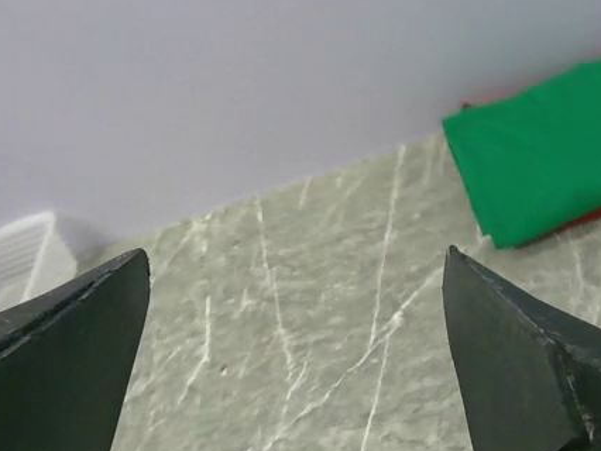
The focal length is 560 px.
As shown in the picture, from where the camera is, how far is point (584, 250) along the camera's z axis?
58.3 centimetres

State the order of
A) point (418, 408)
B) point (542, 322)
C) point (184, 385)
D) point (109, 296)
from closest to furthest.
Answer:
1. point (542, 322)
2. point (109, 296)
3. point (418, 408)
4. point (184, 385)

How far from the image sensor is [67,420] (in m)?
0.104

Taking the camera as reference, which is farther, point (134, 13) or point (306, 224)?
point (306, 224)

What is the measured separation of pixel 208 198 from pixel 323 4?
38.1 cm

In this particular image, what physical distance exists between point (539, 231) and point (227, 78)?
0.423 meters

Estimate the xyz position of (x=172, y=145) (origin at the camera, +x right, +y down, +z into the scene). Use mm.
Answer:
(-186, -117, 809)

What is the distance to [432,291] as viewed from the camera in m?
0.641

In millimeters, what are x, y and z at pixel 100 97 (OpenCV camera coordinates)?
(-269, -172, 743)

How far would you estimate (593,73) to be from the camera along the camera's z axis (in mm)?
642

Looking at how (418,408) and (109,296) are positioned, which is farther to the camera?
(418,408)

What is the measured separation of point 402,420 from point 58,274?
0.622 meters

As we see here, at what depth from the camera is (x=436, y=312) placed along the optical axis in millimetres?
623

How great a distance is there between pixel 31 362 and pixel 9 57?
0.726 meters

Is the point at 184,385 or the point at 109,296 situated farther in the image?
the point at 184,385

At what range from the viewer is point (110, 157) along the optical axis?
0.831m

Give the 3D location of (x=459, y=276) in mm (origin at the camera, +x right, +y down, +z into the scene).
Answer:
(38, 12, 133)

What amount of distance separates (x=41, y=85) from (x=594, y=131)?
687mm

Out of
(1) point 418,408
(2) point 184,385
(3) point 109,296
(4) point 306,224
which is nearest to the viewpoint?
(3) point 109,296

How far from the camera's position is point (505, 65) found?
69.1cm

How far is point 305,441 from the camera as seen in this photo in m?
0.611

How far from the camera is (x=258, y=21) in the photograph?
2.134ft

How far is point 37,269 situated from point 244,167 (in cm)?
35.7
